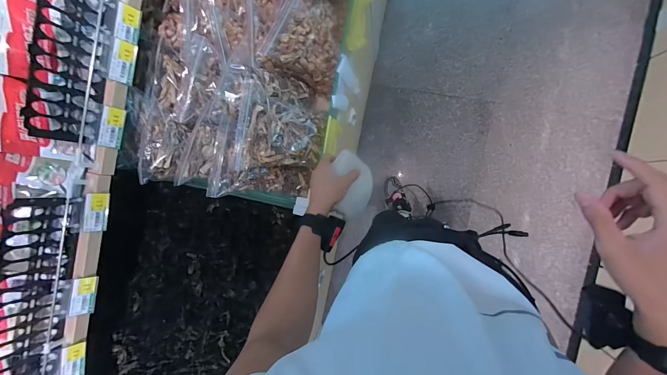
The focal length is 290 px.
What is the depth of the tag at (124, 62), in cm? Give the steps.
Endpoints: (127, 41), (118, 82)
Physical span ≈ 8.3 cm
Apparent span = √((127 − 118)² + (82 − 41)²) = 42 px
Distance from the camera = focal length × physical span / apparent span = 290 × 8.3 / 42 = 57.3 cm
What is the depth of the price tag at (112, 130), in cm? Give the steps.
Endpoints: (115, 107), (108, 147)
Physical span ≈ 8.2 cm
Apparent span = √((115 − 108)² + (147 − 107)²) = 41 px
Distance from the camera = focal length × physical span / apparent span = 290 × 8.2 / 41 = 58.0 cm
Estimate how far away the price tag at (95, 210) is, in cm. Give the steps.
Endpoints: (97, 193), (93, 232)
Physical span ≈ 7.9 cm
Apparent span = √((97 − 93)² + (232 − 193)²) = 39 px
Distance from the camera = focal length × physical span / apparent span = 290 × 7.9 / 39 = 58.7 cm
